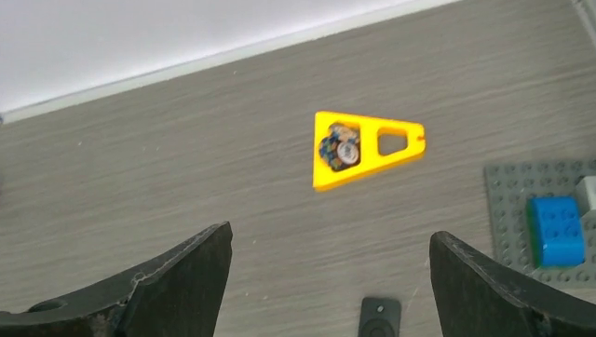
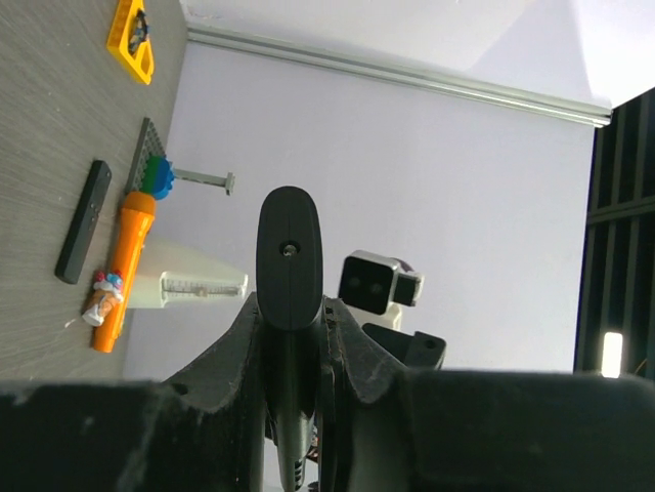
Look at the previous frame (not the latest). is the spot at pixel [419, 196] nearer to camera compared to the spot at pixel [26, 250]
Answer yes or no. Yes.
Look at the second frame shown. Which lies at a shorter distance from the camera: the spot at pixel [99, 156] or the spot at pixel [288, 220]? The spot at pixel [288, 220].
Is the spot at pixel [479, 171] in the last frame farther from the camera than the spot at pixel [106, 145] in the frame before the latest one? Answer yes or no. Yes.
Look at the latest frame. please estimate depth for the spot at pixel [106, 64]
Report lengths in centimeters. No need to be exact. ~51 centimetres.
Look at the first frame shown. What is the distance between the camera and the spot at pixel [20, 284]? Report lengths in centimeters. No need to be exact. ~53 centimetres.
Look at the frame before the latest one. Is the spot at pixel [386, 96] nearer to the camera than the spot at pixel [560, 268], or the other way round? The spot at pixel [560, 268].
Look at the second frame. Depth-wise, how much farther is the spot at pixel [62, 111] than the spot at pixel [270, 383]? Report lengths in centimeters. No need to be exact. ~32 centimetres.
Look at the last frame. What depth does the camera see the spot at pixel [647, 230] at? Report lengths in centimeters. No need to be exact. ~229 centimetres.
